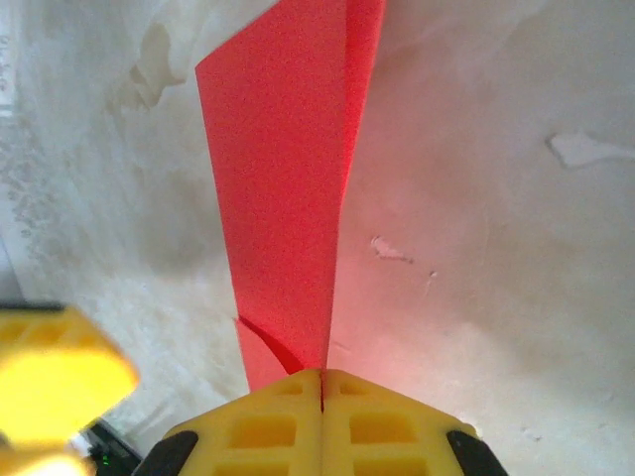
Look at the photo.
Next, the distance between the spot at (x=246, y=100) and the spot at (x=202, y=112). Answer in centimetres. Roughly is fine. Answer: 3 centimetres
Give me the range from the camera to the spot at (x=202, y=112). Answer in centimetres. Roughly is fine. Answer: 15 centimetres
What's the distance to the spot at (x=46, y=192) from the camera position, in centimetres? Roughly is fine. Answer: 33 centimetres
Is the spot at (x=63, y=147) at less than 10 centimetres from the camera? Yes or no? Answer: no
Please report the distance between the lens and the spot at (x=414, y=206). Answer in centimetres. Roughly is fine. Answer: 10 centimetres
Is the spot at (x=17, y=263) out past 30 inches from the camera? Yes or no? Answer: no
